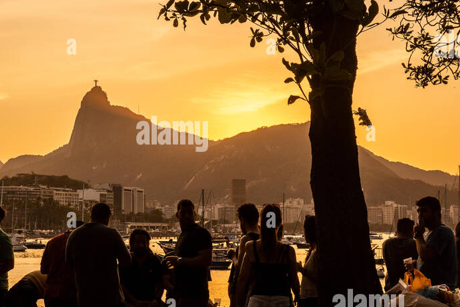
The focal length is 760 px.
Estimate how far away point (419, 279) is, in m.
5.852
